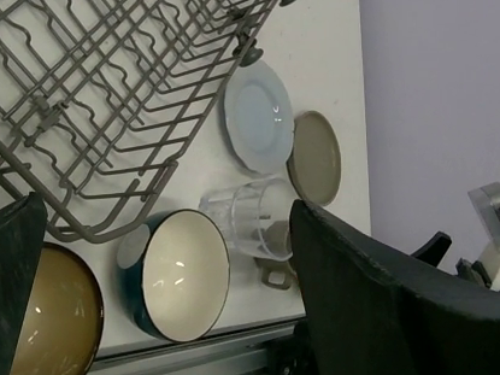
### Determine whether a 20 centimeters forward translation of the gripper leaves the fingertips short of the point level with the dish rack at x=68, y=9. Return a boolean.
True

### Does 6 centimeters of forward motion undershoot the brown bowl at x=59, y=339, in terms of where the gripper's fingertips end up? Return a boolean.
False

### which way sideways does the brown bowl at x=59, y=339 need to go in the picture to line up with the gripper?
right

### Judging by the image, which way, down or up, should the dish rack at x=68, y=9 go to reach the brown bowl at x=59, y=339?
down

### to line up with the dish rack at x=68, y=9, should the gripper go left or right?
left

